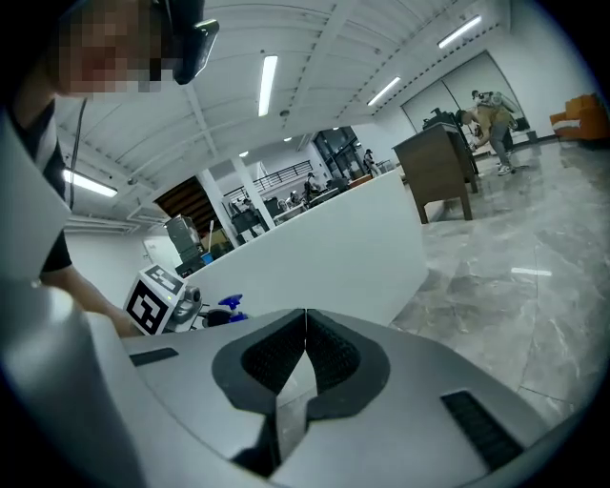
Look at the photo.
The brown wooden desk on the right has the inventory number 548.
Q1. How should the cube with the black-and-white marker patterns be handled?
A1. Hold it without covering, smudging or scratching the printed patterns, so that they stay readable.

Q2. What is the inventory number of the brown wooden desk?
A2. The desk's inventory number is 548.

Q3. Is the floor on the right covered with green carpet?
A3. No, the floor is a shiny grey surface that looks like marble.

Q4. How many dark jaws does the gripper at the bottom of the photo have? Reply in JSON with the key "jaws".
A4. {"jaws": 2}

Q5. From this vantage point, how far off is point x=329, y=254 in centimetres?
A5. ~42.6 cm

